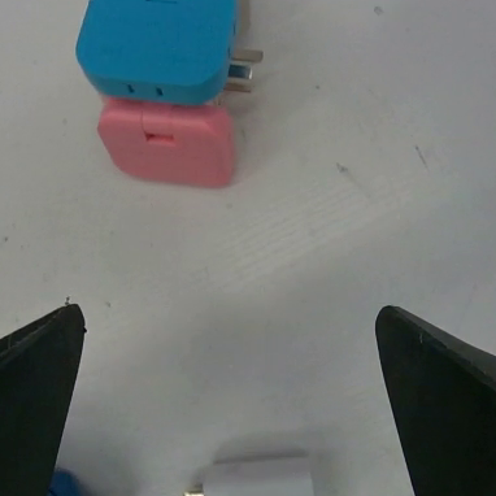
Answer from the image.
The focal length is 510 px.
If the robot collected items in top-down order as shown in the photo, which of the pink socket block near (166, 143) or the blue cube socket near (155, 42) would be collected earlier?
the blue cube socket
Which side of the blue cube socket do I nudge, left or right, so it ends up closer to the middle of the image?
left
